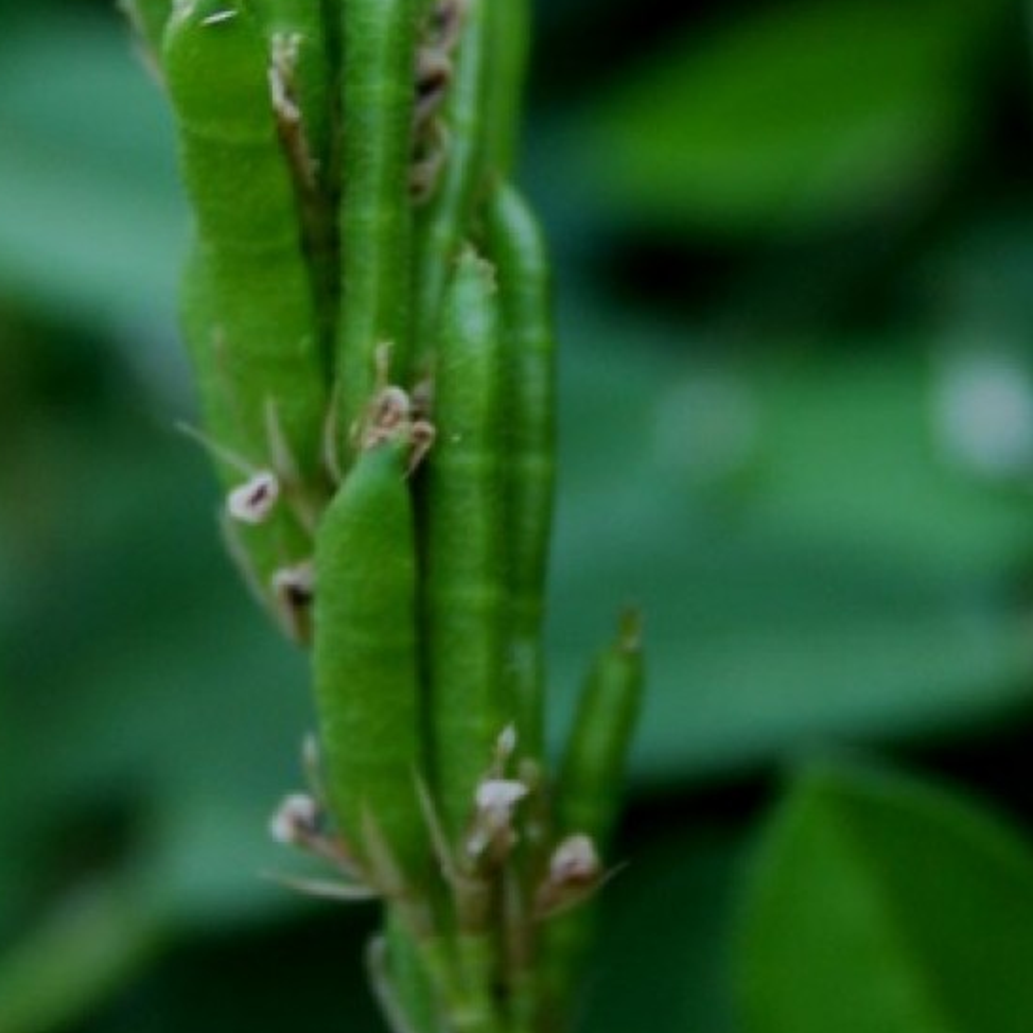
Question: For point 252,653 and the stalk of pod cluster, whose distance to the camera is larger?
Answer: point 252,653

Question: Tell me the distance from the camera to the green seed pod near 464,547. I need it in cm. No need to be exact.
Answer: 13

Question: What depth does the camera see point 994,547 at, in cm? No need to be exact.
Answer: 22

